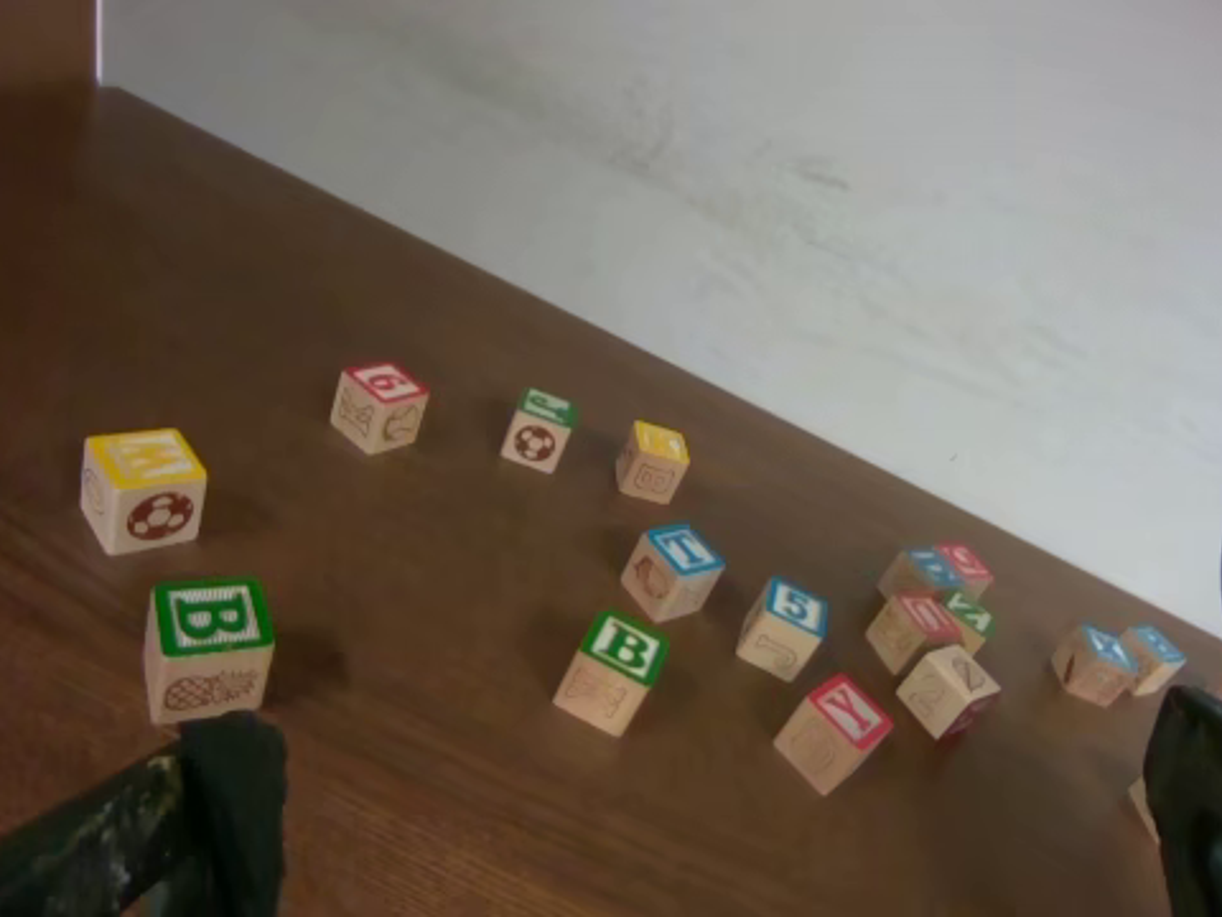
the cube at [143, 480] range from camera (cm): 28.4
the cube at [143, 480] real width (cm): 4.1
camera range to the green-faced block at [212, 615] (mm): 252
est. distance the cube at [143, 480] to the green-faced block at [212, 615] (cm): 6.7
